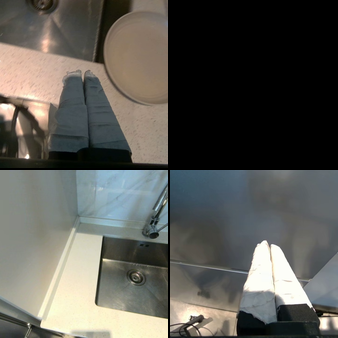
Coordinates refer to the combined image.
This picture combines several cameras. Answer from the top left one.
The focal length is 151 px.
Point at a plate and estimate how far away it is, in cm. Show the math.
Pixel: (149, 57)
Edge pixels: (148, 11), (152, 104)
Span in the image = sqrt((152 - 148)^2 + (104 - 11)^2) = 93 px
Actual span: about 19.6 cm
Depth = focal length * actual span / span in the image = 151 * 19.6 / 93 = 31.8 cm
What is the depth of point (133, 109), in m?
0.31
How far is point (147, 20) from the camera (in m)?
0.33
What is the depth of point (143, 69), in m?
0.32
